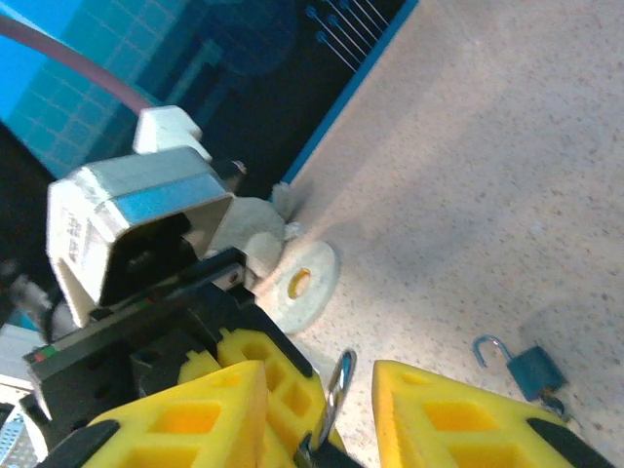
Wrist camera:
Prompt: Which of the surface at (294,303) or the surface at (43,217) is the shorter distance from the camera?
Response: surface at (43,217)

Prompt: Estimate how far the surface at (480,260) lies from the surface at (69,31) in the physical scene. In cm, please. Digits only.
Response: 64.8

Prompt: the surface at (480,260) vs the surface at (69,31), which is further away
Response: surface at (69,31)

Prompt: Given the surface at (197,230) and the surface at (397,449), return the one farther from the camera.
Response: surface at (197,230)

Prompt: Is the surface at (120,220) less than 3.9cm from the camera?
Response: No.

